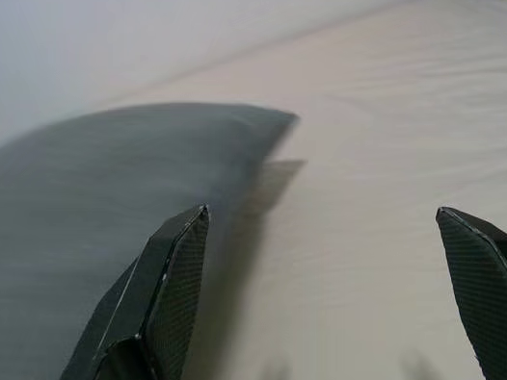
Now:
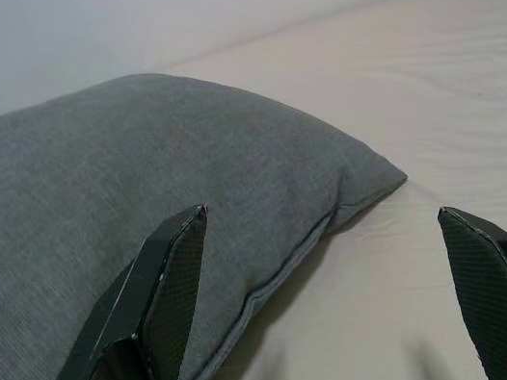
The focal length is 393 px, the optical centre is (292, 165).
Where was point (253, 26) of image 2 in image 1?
[196, 53]
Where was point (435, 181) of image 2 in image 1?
[366, 201]
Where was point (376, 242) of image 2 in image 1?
[309, 265]
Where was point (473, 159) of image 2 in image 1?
[402, 177]
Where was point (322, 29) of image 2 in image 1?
[264, 54]
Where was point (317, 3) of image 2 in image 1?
[259, 29]
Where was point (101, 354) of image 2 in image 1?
on the gripper
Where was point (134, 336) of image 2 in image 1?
on the gripper
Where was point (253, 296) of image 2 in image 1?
hidden
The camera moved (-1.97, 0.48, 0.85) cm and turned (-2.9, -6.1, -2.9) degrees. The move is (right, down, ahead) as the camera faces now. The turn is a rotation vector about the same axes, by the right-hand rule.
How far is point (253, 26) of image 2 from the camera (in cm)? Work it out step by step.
Same point in image 1: (196, 53)
Lens distortion: small
Corrected for the turn = (196, 53) rotated by (2.9, 6.1, 2.9) degrees = (244, 30)
Parallax in x = 244 − 253 = -9 px, too small to triangulate
Estimated depth ≈ 81.9 cm
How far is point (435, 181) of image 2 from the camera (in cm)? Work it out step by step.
Same point in image 1: (366, 201)
Lens distortion: small
Corrected for the turn = (366, 201) rotated by (2.9, 6.1, 2.9) degrees = (409, 187)
Parallax in x = 409 − 435 = -26 px
Pixels from centre = 409 − 292 = 117 px
Depth = (focal length × move right − pixels from centre × move ahead) / parallax = (393 × (-1.97) − 117 × 0.85) / (-26) = (-774.21 − 99.45) / (-26) = -873.66 / (-26) = 33.6 cm
